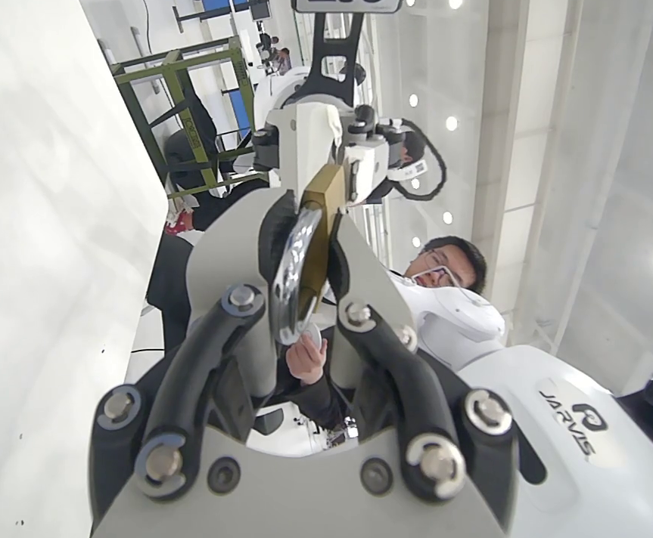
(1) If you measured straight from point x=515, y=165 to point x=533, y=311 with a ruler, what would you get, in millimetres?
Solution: 2005 mm
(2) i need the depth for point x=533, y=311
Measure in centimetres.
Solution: 486.7 cm
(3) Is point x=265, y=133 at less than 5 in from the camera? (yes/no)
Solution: No
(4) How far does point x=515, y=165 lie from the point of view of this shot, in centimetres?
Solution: 398.8 cm
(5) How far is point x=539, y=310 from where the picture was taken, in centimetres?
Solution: 475.0 cm
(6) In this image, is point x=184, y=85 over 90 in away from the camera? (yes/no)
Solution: No
